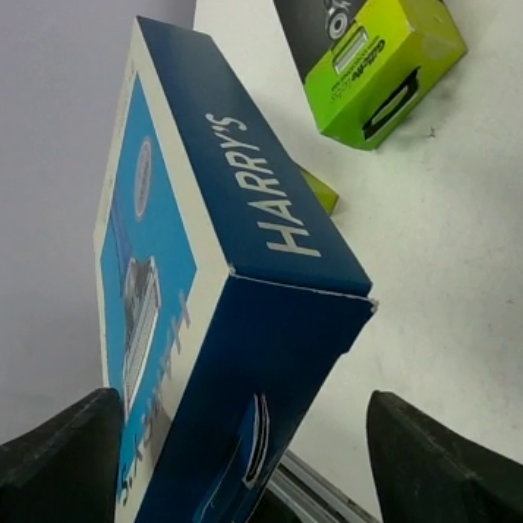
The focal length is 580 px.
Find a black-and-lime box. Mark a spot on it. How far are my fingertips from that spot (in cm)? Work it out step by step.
Where the fingertips would meet: pixel (233, 393), depth ≈ 14.9 cm
Black-and-lime box: pixel (372, 35), depth ≈ 37.3 cm
Ahead = object depth - fingertip depth = 37.3 - 14.9 = 22.4 cm
Right of the fingertips ≈ 8.6 cm
Down from the fingertips ≈ -20.4 cm
Straight-line distance = √(ahead² + right² + down²) = √(22.4² + 8.6² + (-20.4)²) = 31.5 cm
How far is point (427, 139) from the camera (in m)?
0.403
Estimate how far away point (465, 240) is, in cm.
37.8
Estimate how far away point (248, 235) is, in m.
0.118
